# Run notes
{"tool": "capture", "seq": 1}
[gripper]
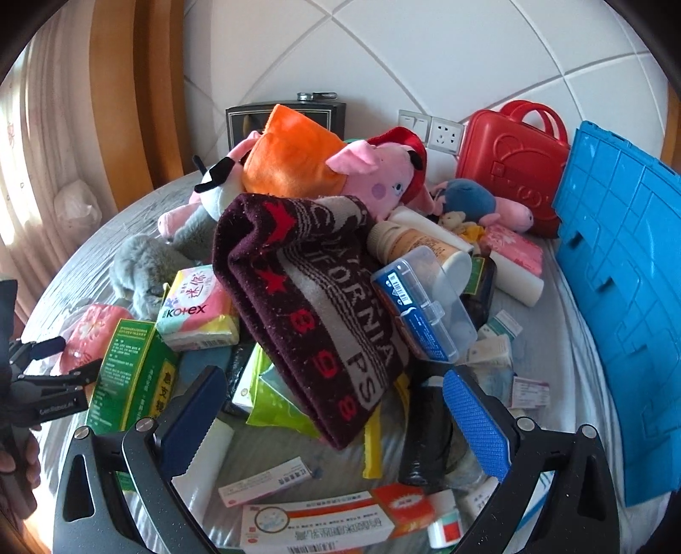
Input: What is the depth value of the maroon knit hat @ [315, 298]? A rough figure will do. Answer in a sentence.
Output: The depth is 6in.
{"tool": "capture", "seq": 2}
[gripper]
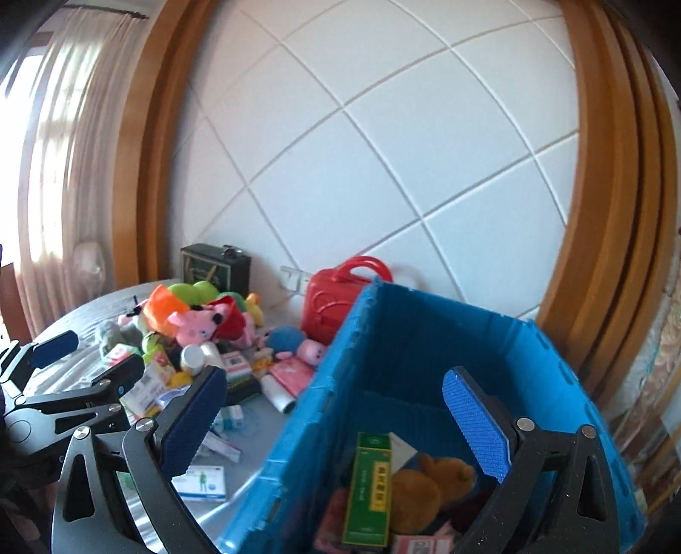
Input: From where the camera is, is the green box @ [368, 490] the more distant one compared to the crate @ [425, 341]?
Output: nope
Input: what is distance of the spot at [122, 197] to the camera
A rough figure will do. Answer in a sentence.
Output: The camera is 35in from the spot at [122, 197].
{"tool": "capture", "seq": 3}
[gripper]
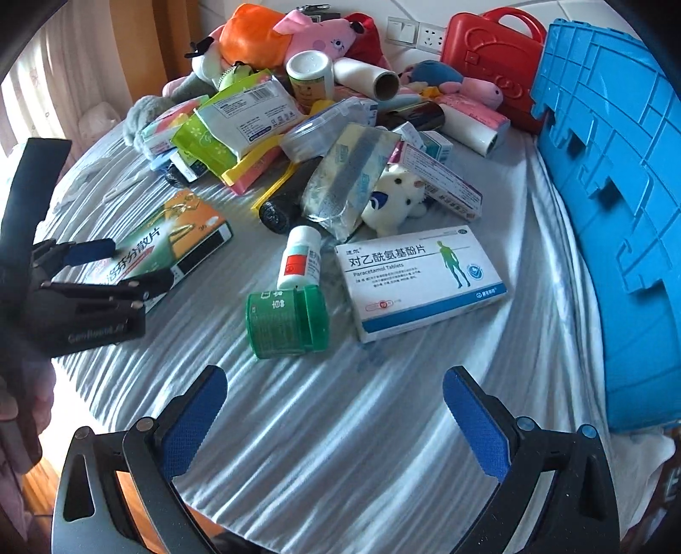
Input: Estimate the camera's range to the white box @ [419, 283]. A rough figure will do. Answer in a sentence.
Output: The white box @ [419, 283] sits about 7in away.
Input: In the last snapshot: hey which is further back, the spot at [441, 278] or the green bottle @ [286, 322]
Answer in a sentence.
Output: My answer is the spot at [441, 278].
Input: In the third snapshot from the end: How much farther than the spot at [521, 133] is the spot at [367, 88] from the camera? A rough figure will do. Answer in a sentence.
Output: That's about 6in.
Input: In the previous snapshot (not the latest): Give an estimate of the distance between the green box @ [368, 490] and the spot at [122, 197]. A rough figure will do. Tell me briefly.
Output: 55in
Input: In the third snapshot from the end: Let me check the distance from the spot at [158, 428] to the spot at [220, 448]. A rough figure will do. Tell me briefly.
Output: Around 5in, point to point.
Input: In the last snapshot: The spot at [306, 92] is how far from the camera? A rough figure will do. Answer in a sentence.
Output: I'd estimate 9in.
